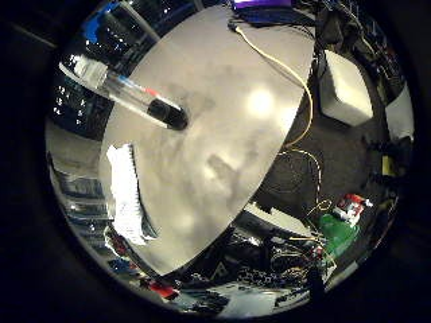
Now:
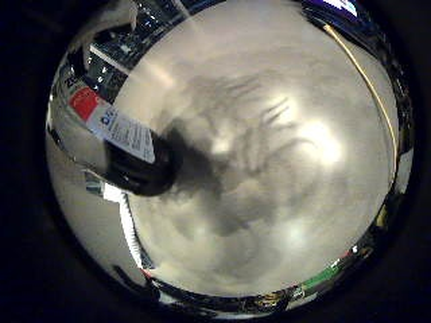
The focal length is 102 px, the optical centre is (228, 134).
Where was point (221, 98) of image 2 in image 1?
[181, 85]
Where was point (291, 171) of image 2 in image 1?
[205, 96]
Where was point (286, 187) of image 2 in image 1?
[204, 101]
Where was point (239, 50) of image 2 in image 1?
[187, 64]
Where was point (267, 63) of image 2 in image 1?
[197, 66]
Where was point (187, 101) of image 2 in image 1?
[168, 91]
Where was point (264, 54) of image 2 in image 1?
[197, 62]
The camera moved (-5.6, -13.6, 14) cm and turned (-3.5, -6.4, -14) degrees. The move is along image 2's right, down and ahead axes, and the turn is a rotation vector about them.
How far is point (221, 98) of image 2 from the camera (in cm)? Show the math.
In image 1: (181, 85)
Lens distortion: too large to triangulate
Estimated depth ≈ 11.0 cm
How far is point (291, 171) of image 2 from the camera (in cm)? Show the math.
In image 1: (205, 96)
Lens distortion: too large to triangulate
Estimated depth ≈ 7.2 cm
